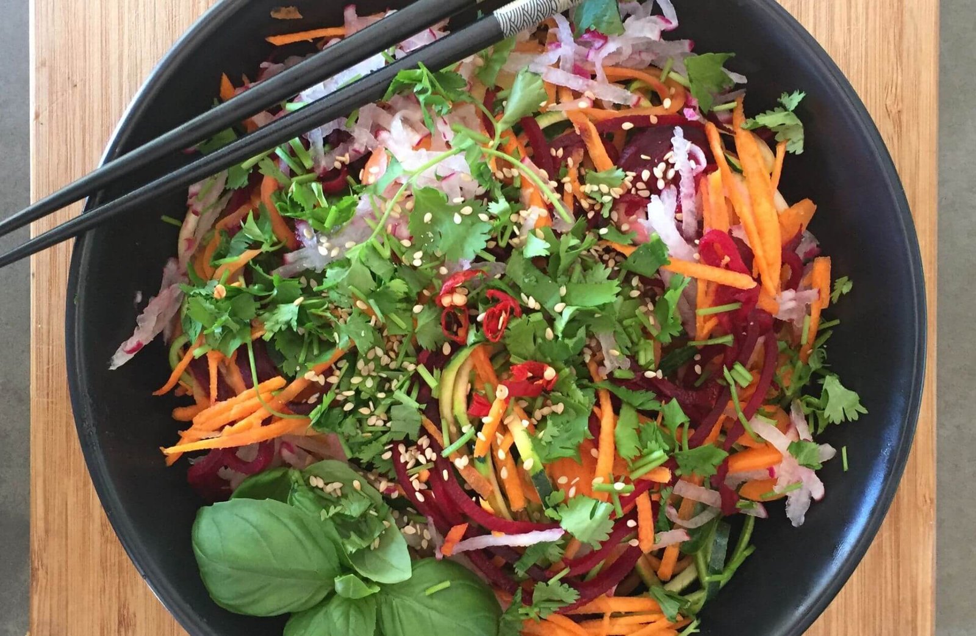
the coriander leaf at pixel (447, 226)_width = 2 centimetres
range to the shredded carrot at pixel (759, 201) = 30 centimetres
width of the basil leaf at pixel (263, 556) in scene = 3 centimetres
